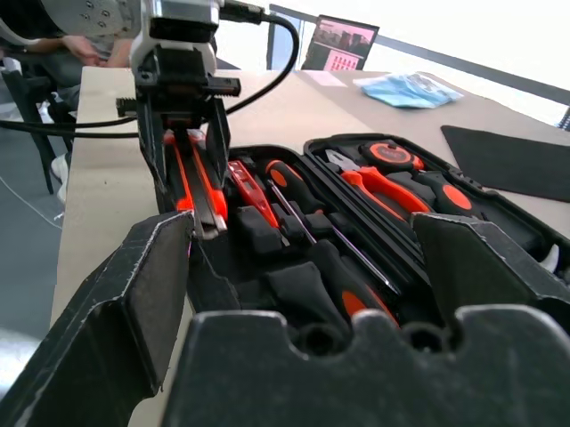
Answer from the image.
**Question:** Pixel column 406, row 238 is how far from the camera in mm? Tell me briefly.
**Answer:** Around 262 mm.

**Question:** Work out which of pixel column 384, row 176 and pixel column 210, row 158 is closer to the camera. Tell me briefly.
**Answer:** Pixel column 210, row 158 is nearer.

**Question:** Hey, which is nearer the camera, pixel column 168, row 344 or pixel column 134, row 15? Tell me briefly.
**Answer:** pixel column 168, row 344

**Question:** Pixel column 476, row 240 or pixel column 264, row 158, farther from camera? Tell me briefly.
**Answer:** That's pixel column 264, row 158.

**Question:** From pixel column 134, row 15, how far is pixel column 384, row 176 in mm? Tell me briefly.
**Answer:** ~257 mm

